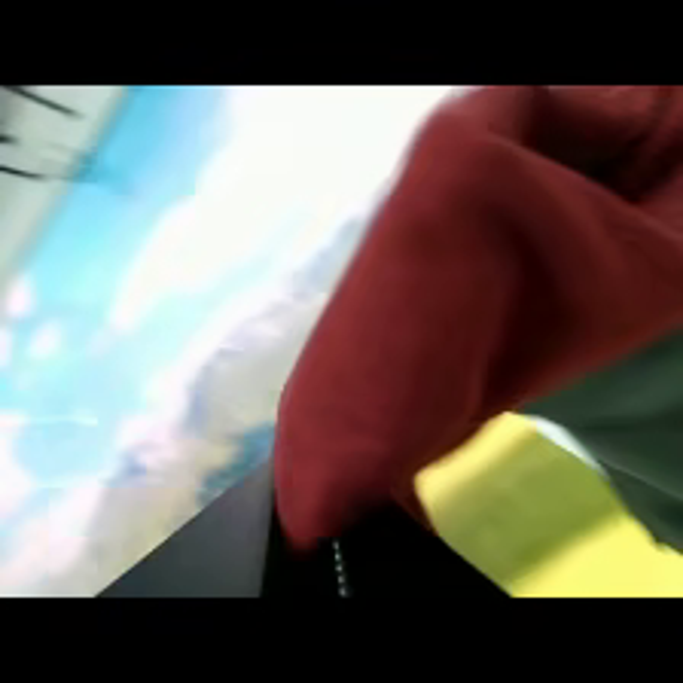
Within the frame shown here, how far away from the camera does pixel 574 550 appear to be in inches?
18.29

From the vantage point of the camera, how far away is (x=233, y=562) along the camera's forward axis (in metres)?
0.130

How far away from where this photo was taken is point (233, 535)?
0.141 m

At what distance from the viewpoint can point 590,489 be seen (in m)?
0.460

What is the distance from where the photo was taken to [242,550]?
0.135m

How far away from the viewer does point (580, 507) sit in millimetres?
463

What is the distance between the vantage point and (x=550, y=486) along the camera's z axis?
47.6 centimetres

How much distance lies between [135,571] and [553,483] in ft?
1.326

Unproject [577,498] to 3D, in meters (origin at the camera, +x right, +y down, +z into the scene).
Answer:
(0.186, 0.079, 0.464)

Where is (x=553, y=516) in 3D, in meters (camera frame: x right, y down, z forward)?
(0.174, 0.093, 0.475)

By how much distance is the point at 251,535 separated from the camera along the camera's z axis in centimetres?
14.3

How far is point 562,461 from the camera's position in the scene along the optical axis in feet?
1.542

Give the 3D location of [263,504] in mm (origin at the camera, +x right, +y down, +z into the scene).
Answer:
(-7, 28, 158)
